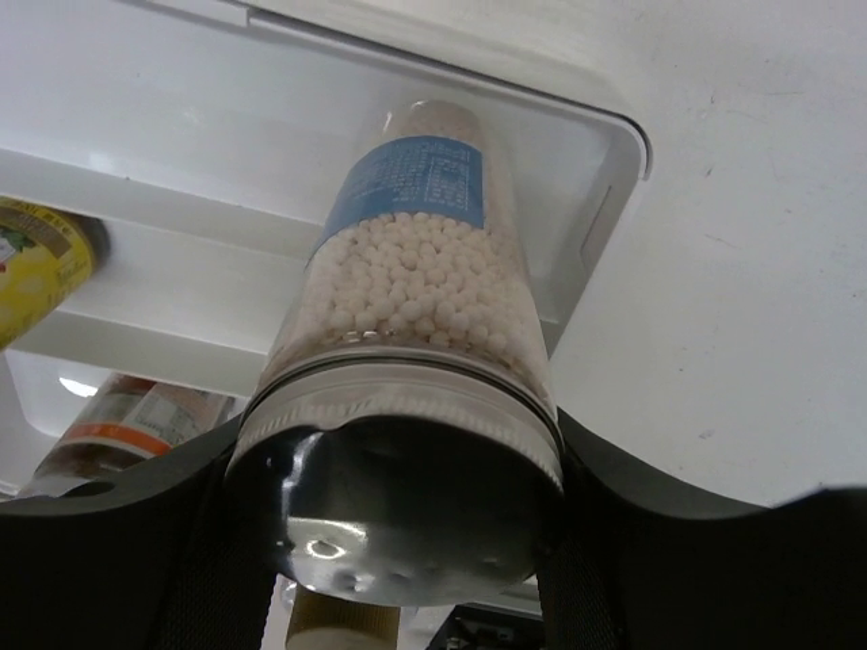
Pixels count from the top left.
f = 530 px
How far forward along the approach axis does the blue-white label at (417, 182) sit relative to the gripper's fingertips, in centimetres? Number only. 3.4
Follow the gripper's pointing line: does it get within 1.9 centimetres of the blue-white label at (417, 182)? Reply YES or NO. NO
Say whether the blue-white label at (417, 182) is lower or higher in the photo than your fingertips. higher
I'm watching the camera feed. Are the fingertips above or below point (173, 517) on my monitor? above
